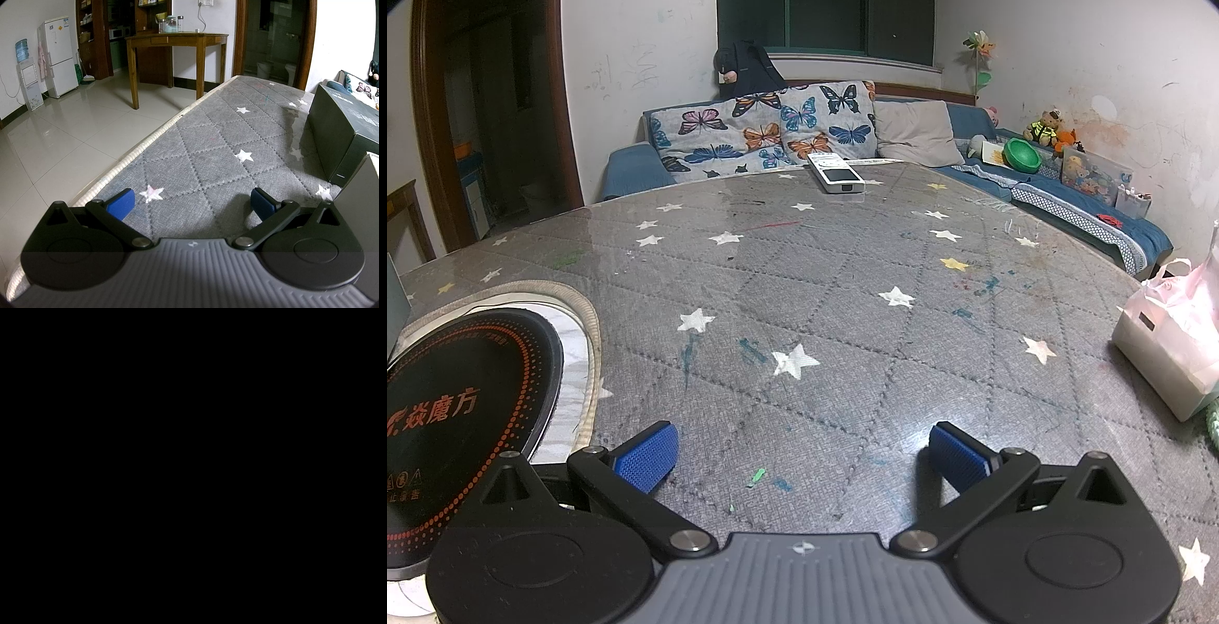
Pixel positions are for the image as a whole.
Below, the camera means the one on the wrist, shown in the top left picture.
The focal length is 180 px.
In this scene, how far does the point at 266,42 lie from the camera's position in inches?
120.41

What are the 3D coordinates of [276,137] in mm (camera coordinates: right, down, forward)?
(120, -17, 236)

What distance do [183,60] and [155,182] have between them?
88.14 inches

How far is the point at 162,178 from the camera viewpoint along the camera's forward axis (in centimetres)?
17.7

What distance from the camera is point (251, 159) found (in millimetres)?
200

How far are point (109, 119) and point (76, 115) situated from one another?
0.552 metres

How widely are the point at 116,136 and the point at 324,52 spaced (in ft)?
7.269

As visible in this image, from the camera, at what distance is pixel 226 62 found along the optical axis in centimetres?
186.0

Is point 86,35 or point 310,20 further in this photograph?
point 86,35

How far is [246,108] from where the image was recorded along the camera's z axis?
0.306 metres

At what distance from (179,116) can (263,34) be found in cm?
397.8

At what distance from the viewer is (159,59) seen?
2.186 m

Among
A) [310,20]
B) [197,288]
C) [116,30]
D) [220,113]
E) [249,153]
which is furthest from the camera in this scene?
[116,30]

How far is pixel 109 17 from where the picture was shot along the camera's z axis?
8.448ft

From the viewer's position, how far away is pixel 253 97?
355mm

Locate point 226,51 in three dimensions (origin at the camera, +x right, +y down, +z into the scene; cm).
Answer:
(36.6, -111.0, 177.6)

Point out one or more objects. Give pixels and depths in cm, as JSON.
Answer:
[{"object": "grey quilted star-patterned table cover", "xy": [213, 151], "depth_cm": 21.0}]

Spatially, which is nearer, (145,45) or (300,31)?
(145,45)
